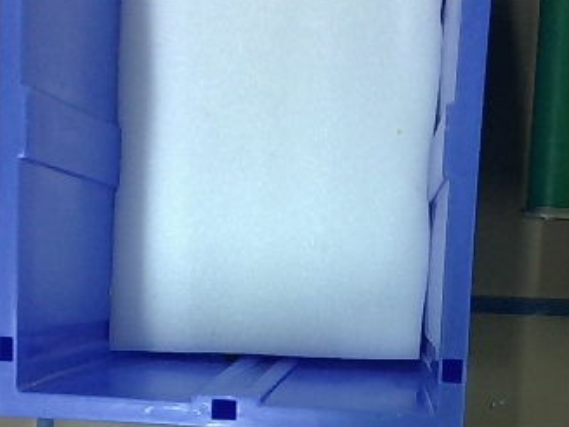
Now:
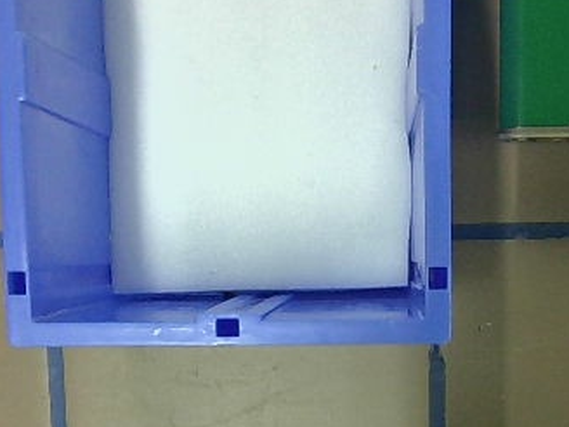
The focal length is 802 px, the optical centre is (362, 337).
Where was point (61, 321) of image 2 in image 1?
[48, 392]
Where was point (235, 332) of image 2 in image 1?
[231, 415]
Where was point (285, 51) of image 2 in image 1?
[305, 109]
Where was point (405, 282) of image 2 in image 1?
[416, 355]
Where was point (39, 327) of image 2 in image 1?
[24, 397]
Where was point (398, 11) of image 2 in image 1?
[425, 75]
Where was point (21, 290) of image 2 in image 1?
[8, 357]
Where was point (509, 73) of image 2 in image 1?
[539, 150]
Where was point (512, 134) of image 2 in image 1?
[539, 213]
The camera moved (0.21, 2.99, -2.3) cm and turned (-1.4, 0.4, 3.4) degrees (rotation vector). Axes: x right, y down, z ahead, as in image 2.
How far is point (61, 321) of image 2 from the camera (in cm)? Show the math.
In image 1: (48, 392)
Lens distortion: small
Corrected for the turn = (48, 392) rotated by (1.4, -0.4, -3.4) degrees = (45, 391)
Disparity in y = 391 − 321 = 70 px
Pixels from centre = 391 − 337 = 54 px
Depth = (focal length × move down − pixels from centre × move ahead) / disparity = (802 × 2.99 − 54 × (-2.3)) / 70 = (2397.98 − (-124.2)) / 70 = 2522.18 / 70 = 36.0 cm
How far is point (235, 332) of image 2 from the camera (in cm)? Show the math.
In image 1: (231, 415)
Lens distortion: small
Corrected for the turn = (231, 415) rotated by (1.4, -0.4, -3.4) degrees = (230, 403)
Disparity in y = 403 − 332 = 71 px
Pixels from centre = 403 − 337 = 66 px
Depth = (focal length × move down − pixels from centre × move ahead) / disparity = (802 × 2.99 − 66 × (-2.3)) / 71 = (2397.98 − (-151.8)) / 71 = 2549.78 / 71 = 35.9 cm
